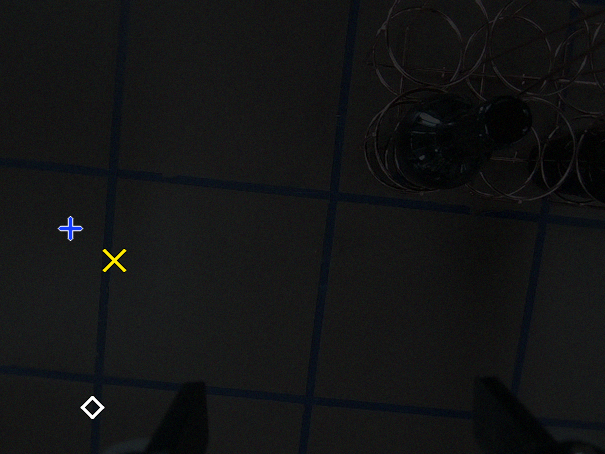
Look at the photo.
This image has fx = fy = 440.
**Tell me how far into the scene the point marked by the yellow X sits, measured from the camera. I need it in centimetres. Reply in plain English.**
Roughly 49.2 cm.

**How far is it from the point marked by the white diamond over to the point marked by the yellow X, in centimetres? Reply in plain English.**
17.8 cm or so.

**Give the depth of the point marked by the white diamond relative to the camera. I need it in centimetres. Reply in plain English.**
50.9 cm.

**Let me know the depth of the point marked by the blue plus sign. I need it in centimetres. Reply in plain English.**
Depth: 48.7 cm.

